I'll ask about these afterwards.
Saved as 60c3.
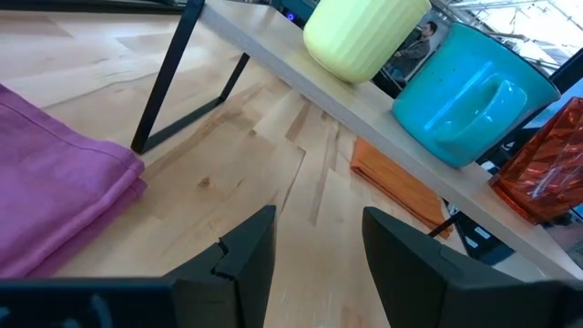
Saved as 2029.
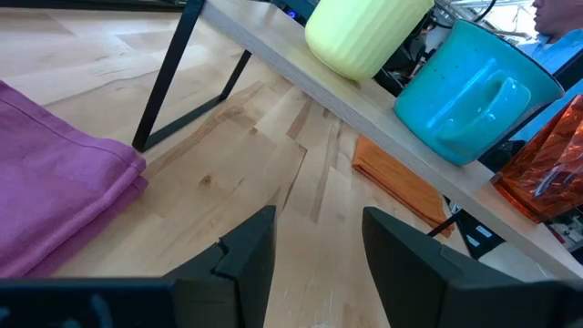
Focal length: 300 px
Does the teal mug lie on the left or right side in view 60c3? Right.
